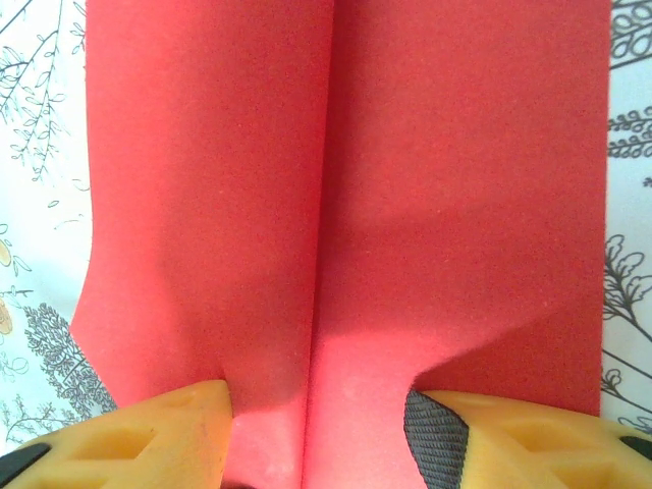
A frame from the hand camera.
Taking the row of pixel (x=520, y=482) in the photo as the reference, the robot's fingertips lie above it.
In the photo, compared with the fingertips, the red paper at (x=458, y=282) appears higher.
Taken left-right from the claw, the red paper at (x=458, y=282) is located 2.0 centimetres right.
